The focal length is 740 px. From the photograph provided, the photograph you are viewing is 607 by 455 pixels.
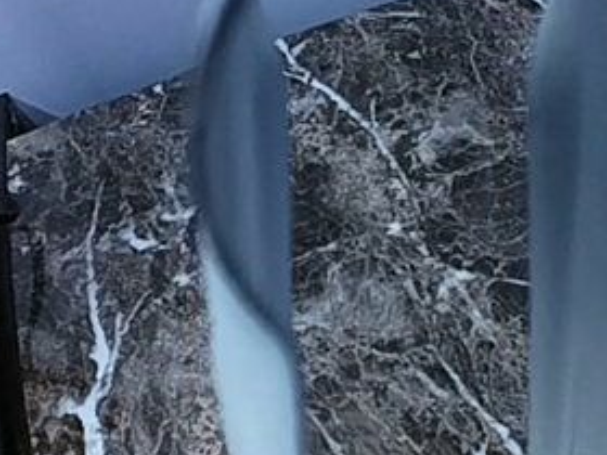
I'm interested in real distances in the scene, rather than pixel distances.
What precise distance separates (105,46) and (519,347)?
0.35 meters

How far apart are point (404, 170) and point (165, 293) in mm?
135

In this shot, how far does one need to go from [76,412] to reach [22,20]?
10.90 inches

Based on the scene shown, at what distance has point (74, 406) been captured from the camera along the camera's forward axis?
1.046 feet

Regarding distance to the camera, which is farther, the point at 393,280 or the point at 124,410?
the point at 393,280

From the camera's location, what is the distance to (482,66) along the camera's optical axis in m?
0.42

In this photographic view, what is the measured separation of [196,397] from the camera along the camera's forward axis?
0.31 m

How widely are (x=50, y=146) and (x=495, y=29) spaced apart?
288mm

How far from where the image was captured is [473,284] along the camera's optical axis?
12.71 inches

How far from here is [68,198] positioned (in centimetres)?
41.1

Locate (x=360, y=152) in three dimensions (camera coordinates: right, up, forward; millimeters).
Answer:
(30, 40, 392)

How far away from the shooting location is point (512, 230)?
13.28 inches

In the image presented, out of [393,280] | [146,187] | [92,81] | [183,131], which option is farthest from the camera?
[92,81]

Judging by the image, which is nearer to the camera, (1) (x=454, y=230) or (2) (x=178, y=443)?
(2) (x=178, y=443)

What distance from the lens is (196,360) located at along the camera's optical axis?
324 millimetres

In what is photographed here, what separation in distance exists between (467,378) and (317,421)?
0.06m

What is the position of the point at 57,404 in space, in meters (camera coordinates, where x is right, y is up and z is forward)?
(-0.113, -0.080, 0.321)

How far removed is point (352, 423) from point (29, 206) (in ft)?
0.76

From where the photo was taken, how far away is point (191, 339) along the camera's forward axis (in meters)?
0.33

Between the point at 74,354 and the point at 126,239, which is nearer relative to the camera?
the point at 74,354

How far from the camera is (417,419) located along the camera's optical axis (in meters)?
0.29

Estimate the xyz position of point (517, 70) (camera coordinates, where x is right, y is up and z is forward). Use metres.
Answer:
(0.124, 0.091, 0.414)

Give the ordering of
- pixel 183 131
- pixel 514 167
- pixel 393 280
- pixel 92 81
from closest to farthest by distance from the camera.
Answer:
pixel 393 280 < pixel 514 167 < pixel 183 131 < pixel 92 81
